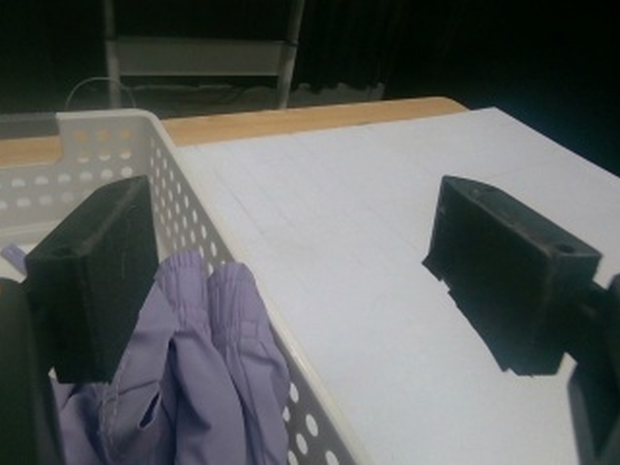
From the look of it, the purple garment @ [202, 357] is 15.4 cm from the camera.
In this image, the depth of the basket wall @ [183, 183] is roughly 25.3 cm.
From the look of it, pixel [504, 210] is 9.0 cm from the camera.
How much farther pixel [324, 70] is than pixel [78, 307] from the camera: 194.9 cm.
